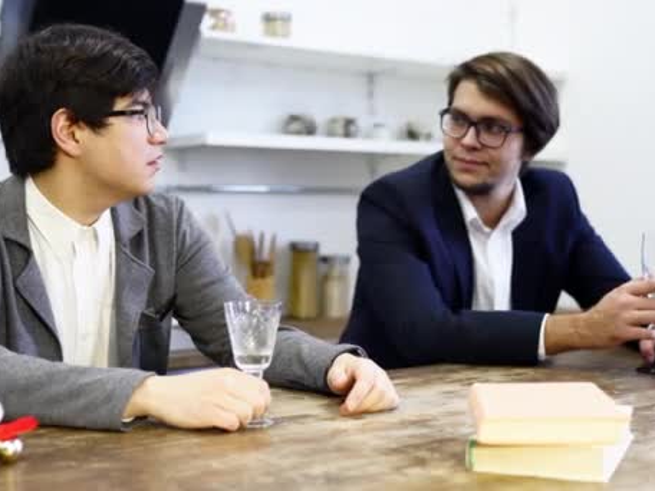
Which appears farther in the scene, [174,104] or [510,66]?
[174,104]

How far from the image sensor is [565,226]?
250 cm

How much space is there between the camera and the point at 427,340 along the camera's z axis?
6.70ft

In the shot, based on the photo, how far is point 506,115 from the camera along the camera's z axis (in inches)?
94.7

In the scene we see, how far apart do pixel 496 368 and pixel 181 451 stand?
0.85m

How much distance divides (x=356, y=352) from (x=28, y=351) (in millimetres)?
551

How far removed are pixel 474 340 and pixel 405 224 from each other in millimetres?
387

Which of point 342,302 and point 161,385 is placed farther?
point 342,302

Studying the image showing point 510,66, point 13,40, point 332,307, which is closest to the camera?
point 510,66

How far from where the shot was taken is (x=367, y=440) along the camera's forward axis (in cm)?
132

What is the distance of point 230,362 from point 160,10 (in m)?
1.46

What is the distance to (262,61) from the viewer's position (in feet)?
12.4

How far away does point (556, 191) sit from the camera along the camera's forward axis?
2.54m

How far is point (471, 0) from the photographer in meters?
4.45

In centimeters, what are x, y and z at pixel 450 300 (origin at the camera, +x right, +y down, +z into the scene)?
(28, 13, 231)

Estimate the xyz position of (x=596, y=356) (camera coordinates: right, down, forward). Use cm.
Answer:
(55, 23, 209)

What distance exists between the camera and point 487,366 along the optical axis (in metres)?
1.96

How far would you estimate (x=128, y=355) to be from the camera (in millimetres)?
1846

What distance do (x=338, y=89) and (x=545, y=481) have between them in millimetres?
3009

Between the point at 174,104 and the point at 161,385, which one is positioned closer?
the point at 161,385

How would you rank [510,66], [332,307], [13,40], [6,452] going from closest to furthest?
[6,452]
[510,66]
[13,40]
[332,307]

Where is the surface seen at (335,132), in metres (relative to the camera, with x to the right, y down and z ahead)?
(0.03, -0.42, 3.81)

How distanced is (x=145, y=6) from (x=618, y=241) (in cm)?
221
